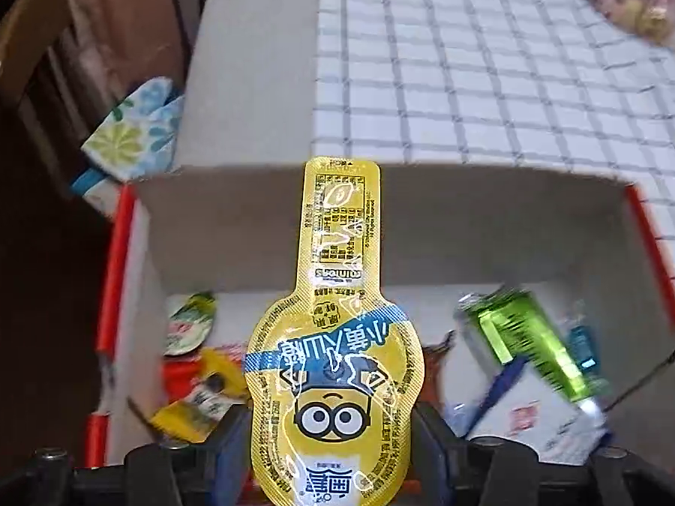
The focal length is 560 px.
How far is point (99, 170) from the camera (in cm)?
68.3
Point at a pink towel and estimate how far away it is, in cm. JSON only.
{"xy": [121, 4], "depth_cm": 63.2}
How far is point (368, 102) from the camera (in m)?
0.453
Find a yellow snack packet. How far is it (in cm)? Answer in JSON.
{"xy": [334, 360], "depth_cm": 15.4}
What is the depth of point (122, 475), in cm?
9.2
